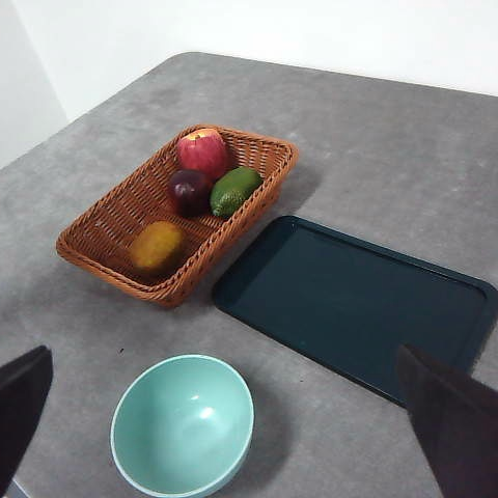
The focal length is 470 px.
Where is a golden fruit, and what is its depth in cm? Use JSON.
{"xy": [157, 245], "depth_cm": 53.1}
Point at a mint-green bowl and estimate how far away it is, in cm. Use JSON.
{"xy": [183, 423], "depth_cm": 43.3}
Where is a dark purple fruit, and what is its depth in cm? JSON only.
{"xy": [189, 190], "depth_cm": 58.8}
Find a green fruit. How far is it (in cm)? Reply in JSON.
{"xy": [234, 190], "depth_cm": 57.4}
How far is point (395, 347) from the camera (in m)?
0.448
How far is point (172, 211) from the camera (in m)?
0.643
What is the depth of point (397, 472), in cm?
37.5
